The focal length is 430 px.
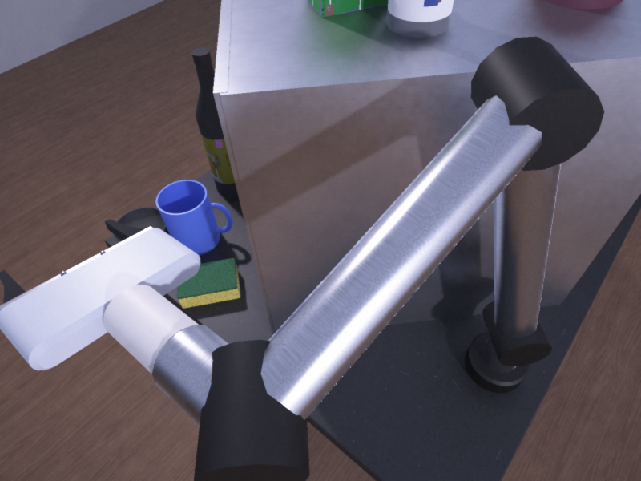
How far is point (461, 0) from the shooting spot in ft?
1.598

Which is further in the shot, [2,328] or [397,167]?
[397,167]

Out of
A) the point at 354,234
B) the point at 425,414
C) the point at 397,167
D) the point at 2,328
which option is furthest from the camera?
the point at 425,414

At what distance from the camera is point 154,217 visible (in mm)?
884

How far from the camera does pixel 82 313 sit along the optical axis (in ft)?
1.038

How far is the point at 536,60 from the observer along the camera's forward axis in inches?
11.43

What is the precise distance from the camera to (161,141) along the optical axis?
93.90 inches

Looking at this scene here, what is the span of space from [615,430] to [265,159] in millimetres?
1481

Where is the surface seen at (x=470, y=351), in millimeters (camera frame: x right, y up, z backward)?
(224, -165, -648)

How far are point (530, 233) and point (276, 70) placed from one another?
273 mm

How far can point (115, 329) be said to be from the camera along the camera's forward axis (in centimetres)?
31.1

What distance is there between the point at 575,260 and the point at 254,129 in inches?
20.02

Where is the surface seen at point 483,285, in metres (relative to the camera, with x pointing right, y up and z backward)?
(0.247, -0.069, -0.659)

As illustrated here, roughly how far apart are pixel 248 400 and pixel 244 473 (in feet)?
0.122

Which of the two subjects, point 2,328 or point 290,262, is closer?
point 2,328

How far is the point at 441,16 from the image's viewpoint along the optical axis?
421 millimetres

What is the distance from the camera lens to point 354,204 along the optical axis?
495mm

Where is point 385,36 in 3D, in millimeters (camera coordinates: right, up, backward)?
(66, 205, -436)

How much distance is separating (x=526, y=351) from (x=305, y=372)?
0.405m

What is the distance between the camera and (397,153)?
0.446 metres

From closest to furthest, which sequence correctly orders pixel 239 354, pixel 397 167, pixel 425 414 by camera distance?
pixel 239 354 → pixel 397 167 → pixel 425 414

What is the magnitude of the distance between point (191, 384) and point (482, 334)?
0.517 metres
